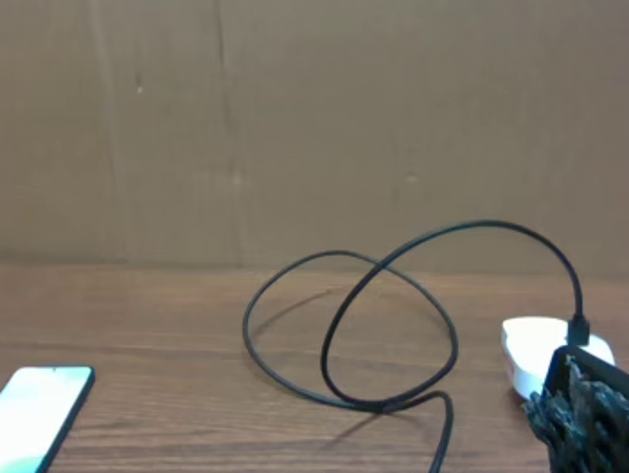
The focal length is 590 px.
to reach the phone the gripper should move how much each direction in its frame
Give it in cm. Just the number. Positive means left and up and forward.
(19.2, -30.6, 22.9)
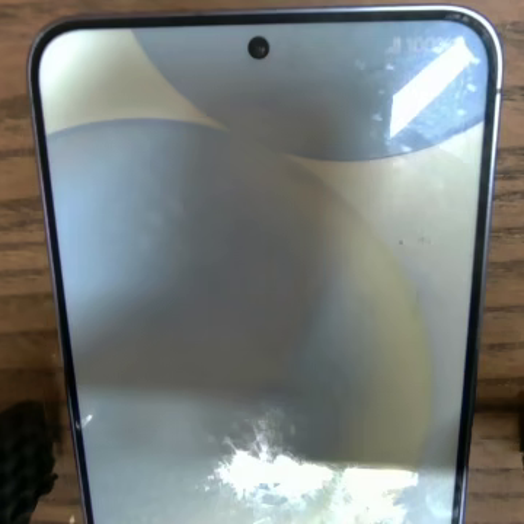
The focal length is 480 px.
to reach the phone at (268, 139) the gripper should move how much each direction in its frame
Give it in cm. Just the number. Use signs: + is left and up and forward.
(0.1, 5.5, 1.4)
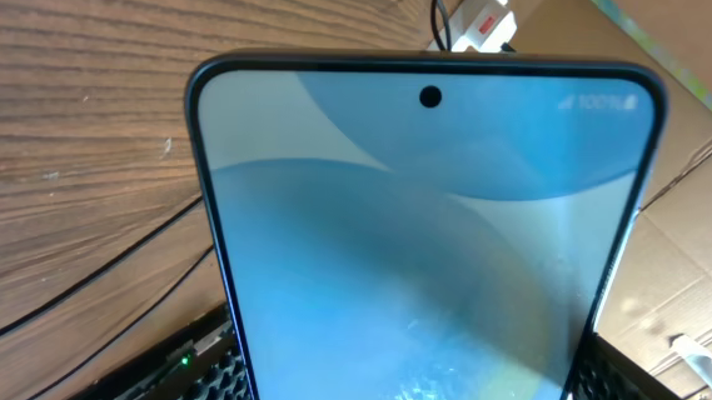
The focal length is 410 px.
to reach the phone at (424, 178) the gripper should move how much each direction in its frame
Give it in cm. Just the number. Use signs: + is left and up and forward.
(-0.5, 4.8, -0.8)
